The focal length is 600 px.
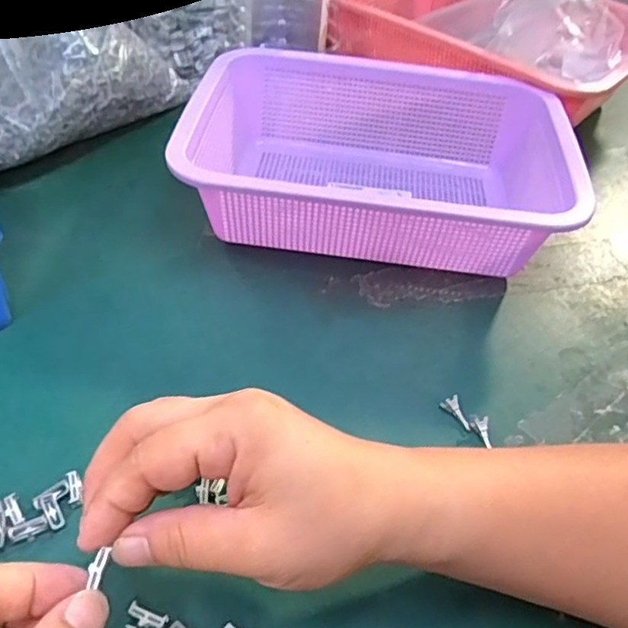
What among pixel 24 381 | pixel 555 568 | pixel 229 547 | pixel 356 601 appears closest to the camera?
pixel 229 547

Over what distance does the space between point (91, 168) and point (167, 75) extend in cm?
11.7

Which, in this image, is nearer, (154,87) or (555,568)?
(555,568)

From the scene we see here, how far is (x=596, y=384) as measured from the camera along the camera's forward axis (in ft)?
1.182

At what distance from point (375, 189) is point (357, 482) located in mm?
309

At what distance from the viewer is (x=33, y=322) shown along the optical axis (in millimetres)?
364

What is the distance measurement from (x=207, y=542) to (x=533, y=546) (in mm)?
118

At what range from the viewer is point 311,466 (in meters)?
0.205

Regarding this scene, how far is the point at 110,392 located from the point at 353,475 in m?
0.175

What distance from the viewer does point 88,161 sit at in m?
0.482

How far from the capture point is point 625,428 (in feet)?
1.115

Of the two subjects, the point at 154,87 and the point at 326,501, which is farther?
the point at 154,87

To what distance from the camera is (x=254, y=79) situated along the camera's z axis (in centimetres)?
47.9

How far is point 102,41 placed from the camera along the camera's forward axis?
0.461 meters

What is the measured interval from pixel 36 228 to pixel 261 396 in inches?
11.29

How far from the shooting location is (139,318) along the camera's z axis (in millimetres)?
369

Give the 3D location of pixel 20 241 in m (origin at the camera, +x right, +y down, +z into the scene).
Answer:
(-0.200, -0.049, 0.412)

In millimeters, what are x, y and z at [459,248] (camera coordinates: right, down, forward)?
(96, -43, 395)

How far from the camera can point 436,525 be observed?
216 mm

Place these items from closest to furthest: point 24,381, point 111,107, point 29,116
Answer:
point 24,381 < point 29,116 < point 111,107

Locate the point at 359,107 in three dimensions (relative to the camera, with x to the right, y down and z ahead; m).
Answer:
(0.037, -0.170, 0.496)

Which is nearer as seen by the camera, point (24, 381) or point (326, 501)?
point (326, 501)

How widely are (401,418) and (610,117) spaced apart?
0.412 metres
